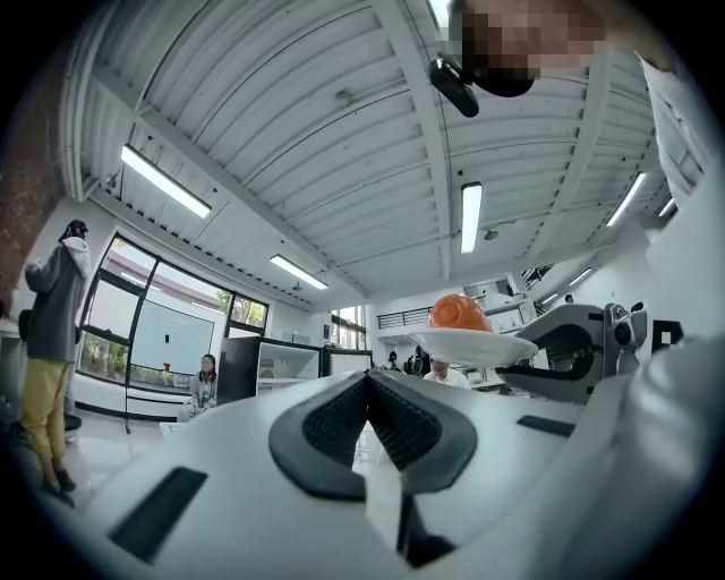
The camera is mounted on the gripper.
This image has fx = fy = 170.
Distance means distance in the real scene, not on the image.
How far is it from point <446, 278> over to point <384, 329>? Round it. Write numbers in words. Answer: two hundred forty-six centimetres
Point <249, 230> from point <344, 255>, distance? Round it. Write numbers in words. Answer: one hundred fifty-two centimetres
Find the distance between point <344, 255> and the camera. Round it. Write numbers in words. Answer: two hundred eighty-three centimetres
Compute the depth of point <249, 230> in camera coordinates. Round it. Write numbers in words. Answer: two hundred twelve centimetres
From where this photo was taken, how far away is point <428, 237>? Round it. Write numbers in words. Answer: two hundred forty-seven centimetres
